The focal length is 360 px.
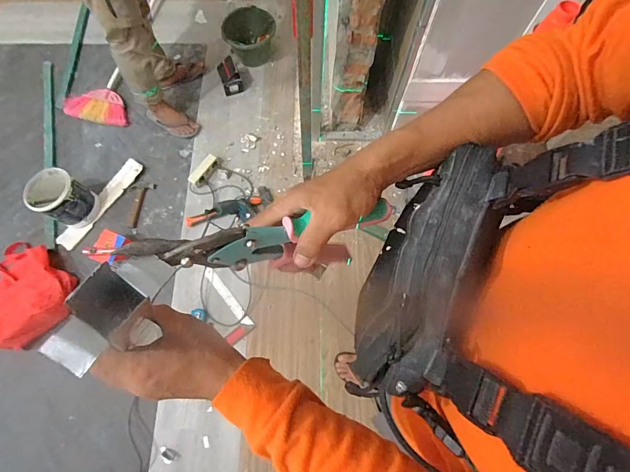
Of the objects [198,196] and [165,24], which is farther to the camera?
[165,24]

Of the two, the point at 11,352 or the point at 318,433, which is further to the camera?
the point at 11,352

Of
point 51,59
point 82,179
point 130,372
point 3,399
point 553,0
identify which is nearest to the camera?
point 130,372

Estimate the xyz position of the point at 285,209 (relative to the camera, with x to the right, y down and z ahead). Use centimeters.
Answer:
(-2.7, -2.5, 32.8)

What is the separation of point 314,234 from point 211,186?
1.342 m

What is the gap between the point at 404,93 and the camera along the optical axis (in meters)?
1.358

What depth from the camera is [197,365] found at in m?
0.324

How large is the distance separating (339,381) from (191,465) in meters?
0.591

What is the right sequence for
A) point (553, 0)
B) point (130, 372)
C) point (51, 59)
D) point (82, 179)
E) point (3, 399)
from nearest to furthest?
point (130, 372), point (553, 0), point (3, 399), point (82, 179), point (51, 59)

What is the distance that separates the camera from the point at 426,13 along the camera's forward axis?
1091 millimetres

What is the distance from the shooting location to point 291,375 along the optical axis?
135.1 cm

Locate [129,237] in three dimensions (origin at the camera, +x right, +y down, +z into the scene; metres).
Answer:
(-0.743, 0.006, 1.416)

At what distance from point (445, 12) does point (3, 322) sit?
1.852 m

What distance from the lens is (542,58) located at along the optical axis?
12.82 inches

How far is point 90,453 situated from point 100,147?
1.215 metres

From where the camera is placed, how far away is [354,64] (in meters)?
1.398

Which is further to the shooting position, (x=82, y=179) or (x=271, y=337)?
(x=82, y=179)

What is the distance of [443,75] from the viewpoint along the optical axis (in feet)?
4.262

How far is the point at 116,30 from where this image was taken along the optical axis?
1179mm

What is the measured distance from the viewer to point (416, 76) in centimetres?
128.0

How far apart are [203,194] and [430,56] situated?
1018 mm

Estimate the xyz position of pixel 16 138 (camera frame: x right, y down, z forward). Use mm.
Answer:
(-1410, -463, 1646)

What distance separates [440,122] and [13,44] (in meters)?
2.345
